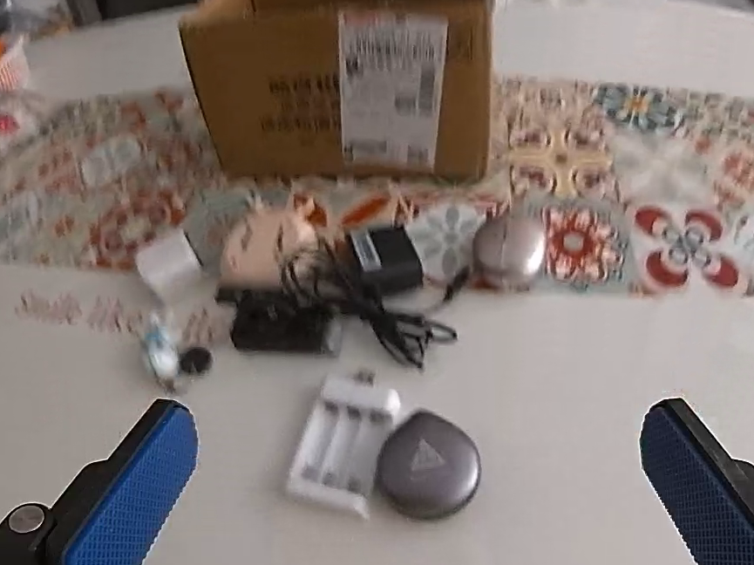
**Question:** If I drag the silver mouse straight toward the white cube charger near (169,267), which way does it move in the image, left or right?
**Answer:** left

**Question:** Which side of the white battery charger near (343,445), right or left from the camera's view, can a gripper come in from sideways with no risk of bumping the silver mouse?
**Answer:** left

